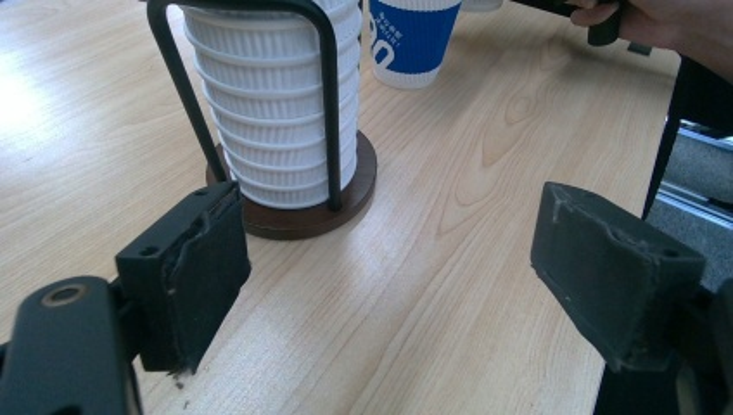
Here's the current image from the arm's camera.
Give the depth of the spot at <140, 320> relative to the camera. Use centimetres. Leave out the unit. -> 7.0
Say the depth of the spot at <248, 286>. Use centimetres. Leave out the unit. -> 19.6
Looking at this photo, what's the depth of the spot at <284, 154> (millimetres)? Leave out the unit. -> 185
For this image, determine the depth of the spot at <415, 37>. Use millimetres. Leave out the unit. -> 279
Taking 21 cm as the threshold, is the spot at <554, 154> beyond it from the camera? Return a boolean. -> True
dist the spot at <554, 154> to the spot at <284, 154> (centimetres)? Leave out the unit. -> 20.0
